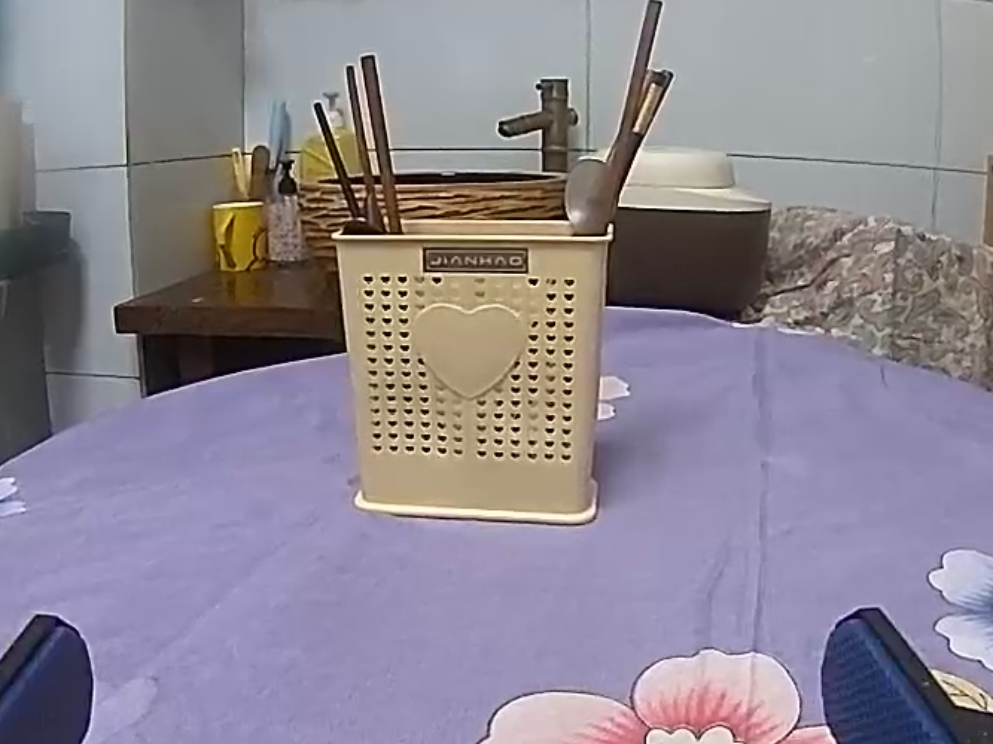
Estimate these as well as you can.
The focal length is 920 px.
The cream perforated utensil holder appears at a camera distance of 46.0 centimeters.
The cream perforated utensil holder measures 12.9 centimeters across.
